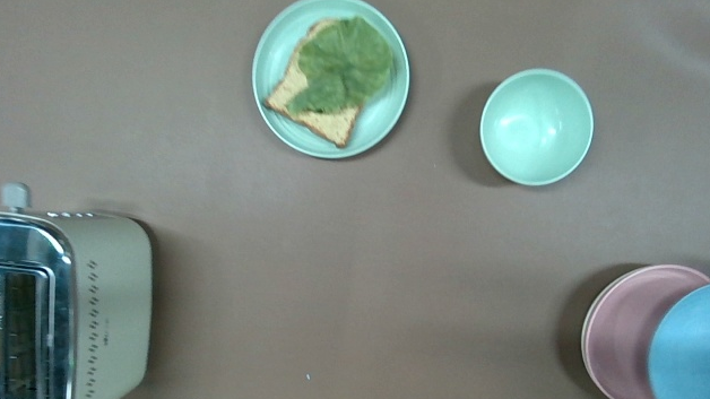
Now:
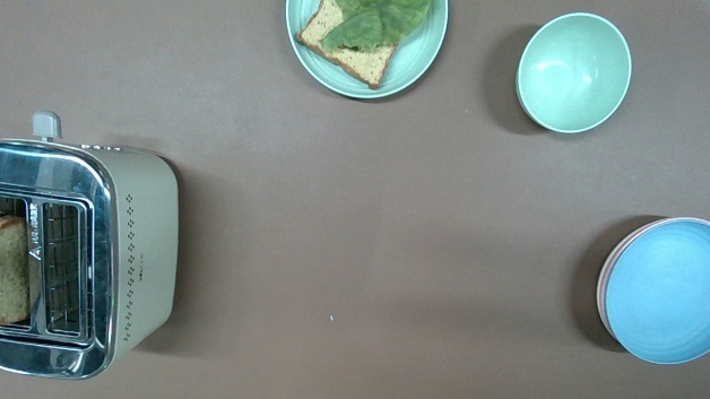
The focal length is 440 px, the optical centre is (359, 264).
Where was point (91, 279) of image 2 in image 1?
[49, 347]
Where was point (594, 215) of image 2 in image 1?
[572, 264]
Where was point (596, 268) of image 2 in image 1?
[581, 315]
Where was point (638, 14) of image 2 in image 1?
[597, 68]
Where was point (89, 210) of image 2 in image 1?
[49, 278]
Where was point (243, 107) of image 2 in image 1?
[215, 170]
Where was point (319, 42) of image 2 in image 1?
[285, 106]
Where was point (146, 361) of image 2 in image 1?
out of view
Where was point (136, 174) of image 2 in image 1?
[102, 240]
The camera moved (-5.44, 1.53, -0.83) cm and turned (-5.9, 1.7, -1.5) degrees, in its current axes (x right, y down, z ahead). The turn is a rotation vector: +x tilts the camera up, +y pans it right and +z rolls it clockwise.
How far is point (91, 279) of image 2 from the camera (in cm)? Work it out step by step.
Same point in image 1: (49, 347)
Lens distortion: small
Corrected for the turn = (49, 347) rotated by (5.9, -1.7, 1.5) degrees = (32, 294)
Shift in x = 32 - 91 = -59 px
Pixels from centre = 32 - 359 = -327 px
Depth = (focal length * move right - pixels from centre * move ahead) / shift = (440 * (-5.44) - (-327) * (-0.83)) / (-59) = (-2393.6 - 271.41) / (-59) = -2665.01 / (-59) = 45.2 cm
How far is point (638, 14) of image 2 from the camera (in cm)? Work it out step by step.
Same point in image 1: (597, 68)
Lens distortion: small
Corrected for the turn = (597, 68) rotated by (5.9, -1.7, 1.5) degrees = (598, 21)
Shift in x = 598 - 638 = -40 px
Pixels from centre = 598 - 359 = 239 px
Depth = (focal length * move right - pixels from centre * move ahead) / shift = (440 * (-5.44) - 239 * (-0.83)) / (-40) = (-2393.6 - (-198.37)) / (-40) = -2195.23 / (-40) = 54.9 cm
